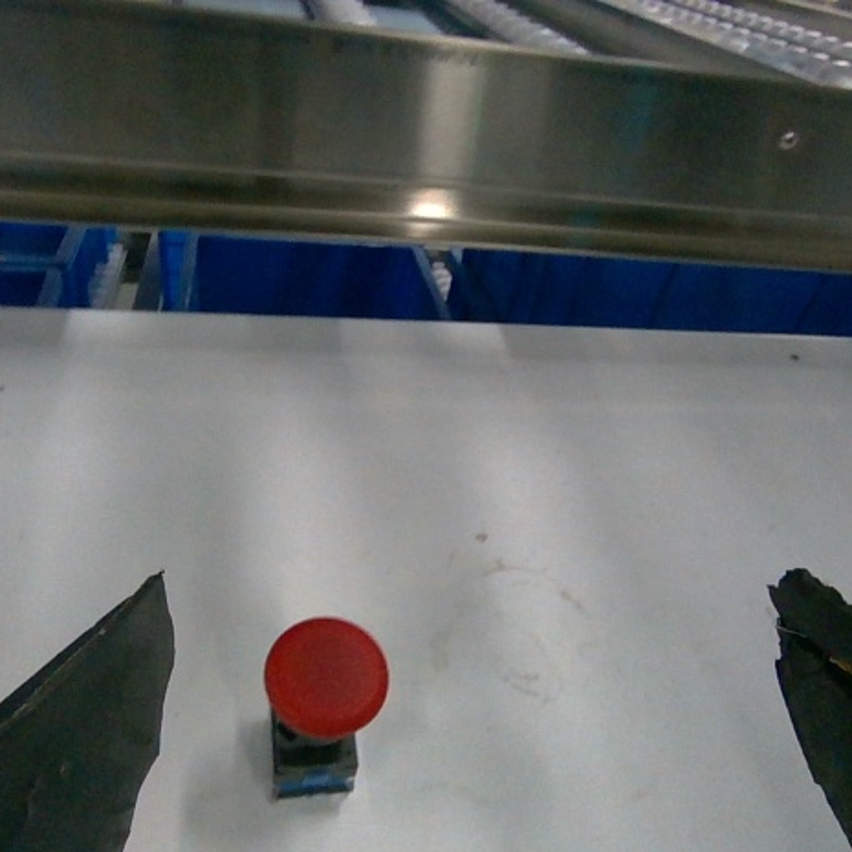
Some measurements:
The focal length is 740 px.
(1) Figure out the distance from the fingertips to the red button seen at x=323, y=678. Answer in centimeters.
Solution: 13.6
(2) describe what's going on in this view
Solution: a gripper with two dark, worn-looking fingers is open over a white surface, with a small red-topped object standing between them. behind it a metal beam runs across the view, with blue bins below it and rollers above.
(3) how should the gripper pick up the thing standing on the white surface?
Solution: close the jaws gently around its sides and lift it straight up, without pressing down on the top.
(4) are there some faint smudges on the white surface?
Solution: yes, a few brownish marks
